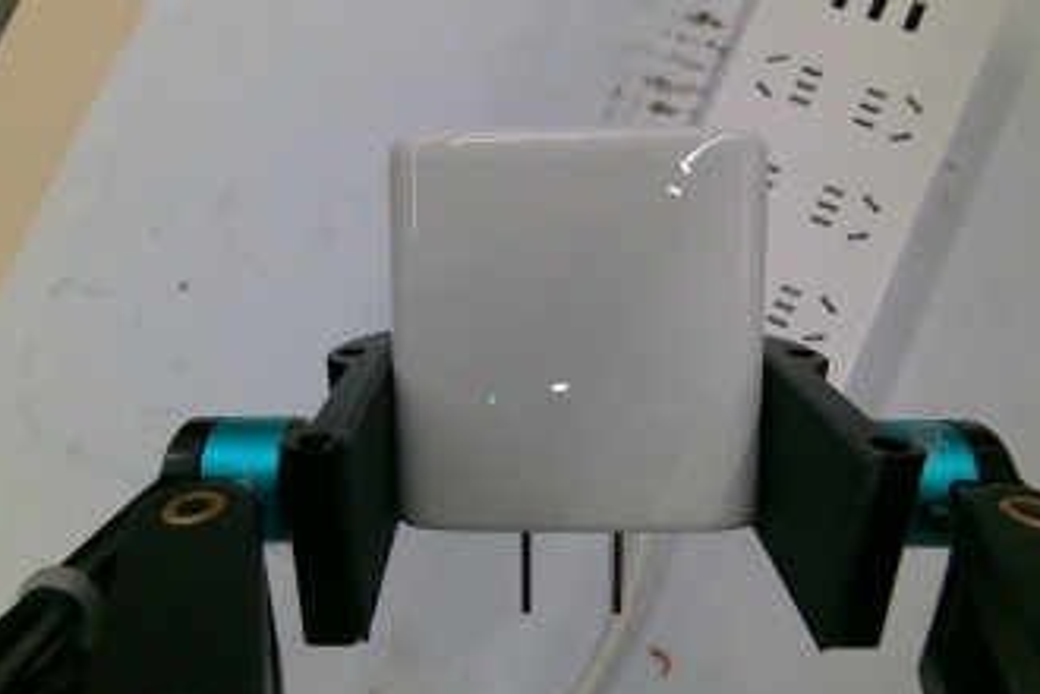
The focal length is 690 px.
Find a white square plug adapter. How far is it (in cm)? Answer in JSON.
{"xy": [578, 235], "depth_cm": 9.0}
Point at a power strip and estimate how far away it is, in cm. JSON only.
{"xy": [852, 70], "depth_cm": 26.2}
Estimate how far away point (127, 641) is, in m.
0.05
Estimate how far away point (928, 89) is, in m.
0.26
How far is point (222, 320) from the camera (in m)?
0.32
